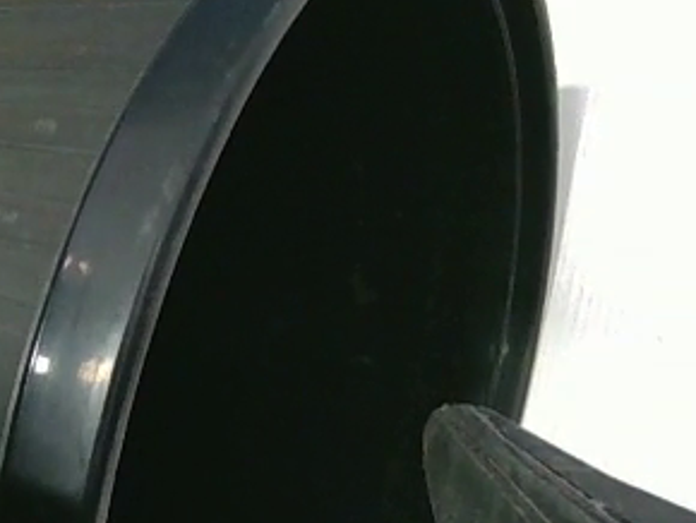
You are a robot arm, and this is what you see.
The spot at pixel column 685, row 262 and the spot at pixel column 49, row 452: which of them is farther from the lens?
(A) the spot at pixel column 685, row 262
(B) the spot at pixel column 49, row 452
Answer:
A
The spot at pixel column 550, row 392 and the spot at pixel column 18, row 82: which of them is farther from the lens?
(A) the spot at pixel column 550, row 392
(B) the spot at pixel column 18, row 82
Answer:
A
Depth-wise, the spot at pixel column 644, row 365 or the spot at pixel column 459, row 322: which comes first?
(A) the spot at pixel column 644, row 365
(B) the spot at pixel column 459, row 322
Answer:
B
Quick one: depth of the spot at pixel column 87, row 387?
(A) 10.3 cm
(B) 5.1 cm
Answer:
A
